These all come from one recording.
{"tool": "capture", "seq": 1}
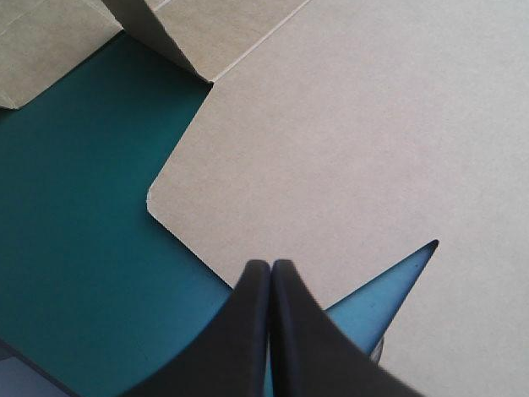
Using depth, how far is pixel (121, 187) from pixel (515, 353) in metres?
0.242m.
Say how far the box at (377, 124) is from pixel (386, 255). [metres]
0.092m.
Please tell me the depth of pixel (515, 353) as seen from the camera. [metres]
0.223m.
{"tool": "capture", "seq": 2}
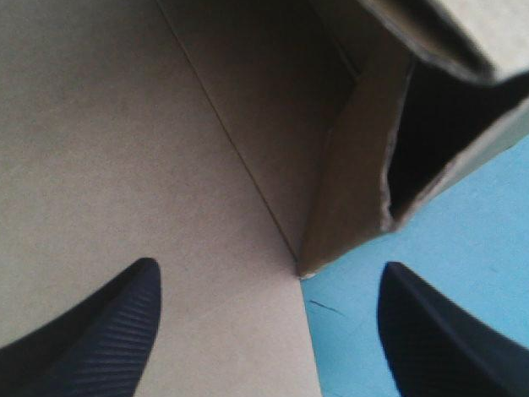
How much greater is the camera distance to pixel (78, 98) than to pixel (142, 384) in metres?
0.038m.
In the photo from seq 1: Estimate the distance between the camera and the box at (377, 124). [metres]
0.282m.
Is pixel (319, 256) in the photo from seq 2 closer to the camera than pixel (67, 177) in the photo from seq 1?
Yes.
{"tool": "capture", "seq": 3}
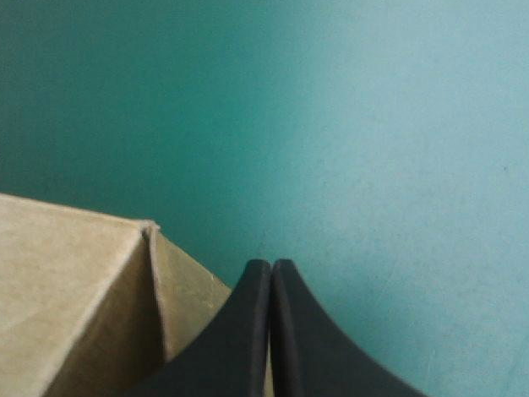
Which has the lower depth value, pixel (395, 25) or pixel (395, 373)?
Pixel (395, 373).
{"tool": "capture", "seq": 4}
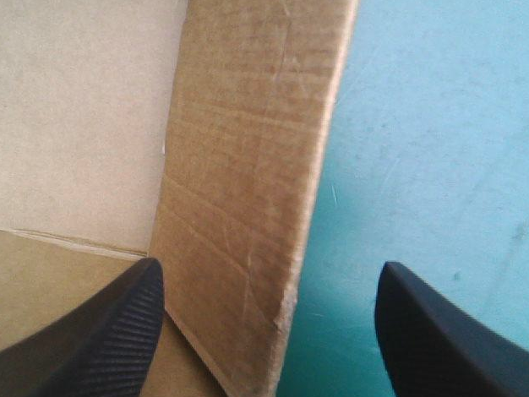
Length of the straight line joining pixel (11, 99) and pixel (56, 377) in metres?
0.194m.
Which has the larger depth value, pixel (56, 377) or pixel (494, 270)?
Pixel (494, 270).
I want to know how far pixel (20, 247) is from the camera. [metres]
0.213m.
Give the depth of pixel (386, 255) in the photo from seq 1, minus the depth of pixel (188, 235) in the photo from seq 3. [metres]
-0.060m.
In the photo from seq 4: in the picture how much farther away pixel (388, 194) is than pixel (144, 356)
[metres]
0.103m.
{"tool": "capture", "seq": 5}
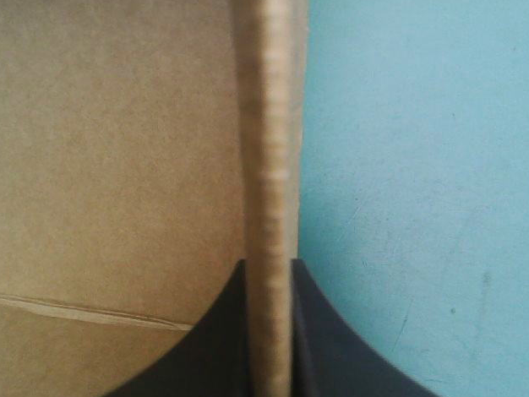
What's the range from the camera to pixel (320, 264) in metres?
0.368m.
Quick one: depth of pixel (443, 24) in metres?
0.406m.
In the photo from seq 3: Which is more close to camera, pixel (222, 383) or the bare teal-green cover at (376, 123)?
Pixel (222, 383).
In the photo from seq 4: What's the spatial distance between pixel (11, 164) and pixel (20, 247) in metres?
0.044m.
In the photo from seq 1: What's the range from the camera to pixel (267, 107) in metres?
0.289m.
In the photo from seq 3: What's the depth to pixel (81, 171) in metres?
0.336m.
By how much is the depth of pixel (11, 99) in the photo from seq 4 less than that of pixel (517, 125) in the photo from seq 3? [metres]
0.057m.
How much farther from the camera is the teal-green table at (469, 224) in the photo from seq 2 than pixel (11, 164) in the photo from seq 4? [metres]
0.046m.
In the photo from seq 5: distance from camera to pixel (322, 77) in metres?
0.415m.
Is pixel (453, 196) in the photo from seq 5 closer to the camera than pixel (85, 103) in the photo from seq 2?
No.
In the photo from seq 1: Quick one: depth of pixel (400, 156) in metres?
0.272m.
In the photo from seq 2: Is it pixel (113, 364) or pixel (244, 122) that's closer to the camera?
Pixel (113, 364).
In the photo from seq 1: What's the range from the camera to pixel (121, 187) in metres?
0.265m.
